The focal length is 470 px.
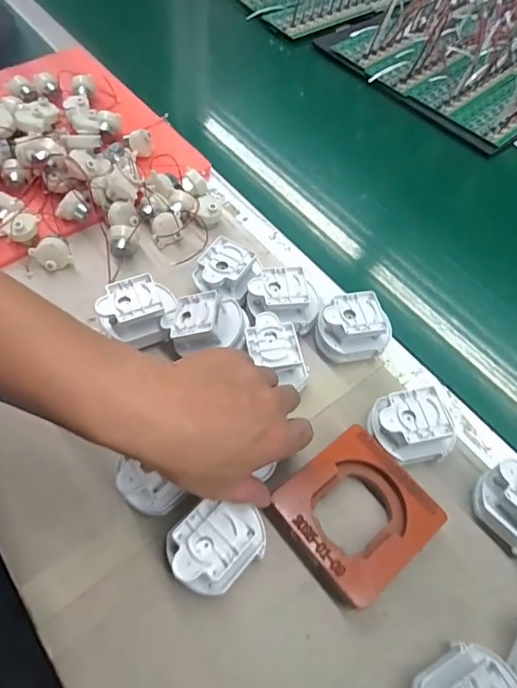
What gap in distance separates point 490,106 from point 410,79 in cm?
12.8

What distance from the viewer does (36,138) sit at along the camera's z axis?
49.6 cm

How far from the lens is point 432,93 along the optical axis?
2.330 feet

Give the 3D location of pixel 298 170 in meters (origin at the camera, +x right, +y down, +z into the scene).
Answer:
(0.103, -0.445, 1.192)

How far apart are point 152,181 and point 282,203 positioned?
804mm

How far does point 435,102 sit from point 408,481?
0.595 m

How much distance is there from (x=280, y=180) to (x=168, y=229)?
85.4 cm

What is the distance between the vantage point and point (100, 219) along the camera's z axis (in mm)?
526

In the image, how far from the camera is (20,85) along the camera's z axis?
60.2 cm

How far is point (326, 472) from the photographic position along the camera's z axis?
369 millimetres

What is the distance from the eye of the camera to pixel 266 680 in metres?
0.322

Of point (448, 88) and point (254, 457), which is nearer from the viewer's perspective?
point (254, 457)

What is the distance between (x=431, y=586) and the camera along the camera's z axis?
35.6cm

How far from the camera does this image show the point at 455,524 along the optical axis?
15.24 inches

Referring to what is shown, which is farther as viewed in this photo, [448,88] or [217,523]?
[448,88]

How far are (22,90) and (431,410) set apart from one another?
62.9 cm

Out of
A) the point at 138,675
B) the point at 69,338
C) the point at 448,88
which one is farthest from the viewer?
the point at 448,88

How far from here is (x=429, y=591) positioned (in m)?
0.353

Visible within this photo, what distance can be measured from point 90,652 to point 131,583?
0.048 m

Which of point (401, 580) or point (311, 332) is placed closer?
point (401, 580)

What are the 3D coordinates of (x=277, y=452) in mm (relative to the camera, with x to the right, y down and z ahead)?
(12, 70, 301)

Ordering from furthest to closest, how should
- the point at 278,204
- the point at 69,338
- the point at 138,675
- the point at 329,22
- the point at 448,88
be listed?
the point at 278,204
the point at 329,22
the point at 448,88
the point at 138,675
the point at 69,338

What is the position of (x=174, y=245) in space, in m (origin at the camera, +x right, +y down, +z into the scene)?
(-0.094, -0.111, 0.527)
